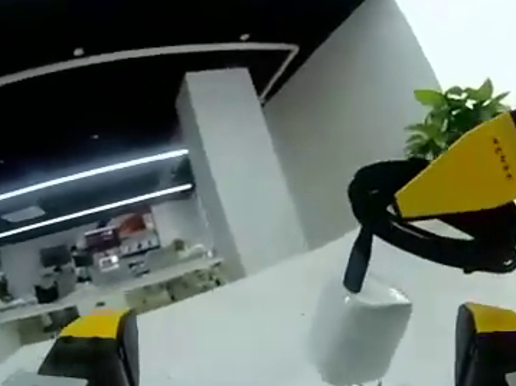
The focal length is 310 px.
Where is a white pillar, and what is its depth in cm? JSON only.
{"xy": [241, 186], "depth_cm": 282.0}
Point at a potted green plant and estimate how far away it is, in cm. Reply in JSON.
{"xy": [459, 110], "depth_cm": 76.2}
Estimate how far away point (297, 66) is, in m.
3.511
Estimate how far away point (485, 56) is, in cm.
177.6
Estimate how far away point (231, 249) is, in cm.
271.5
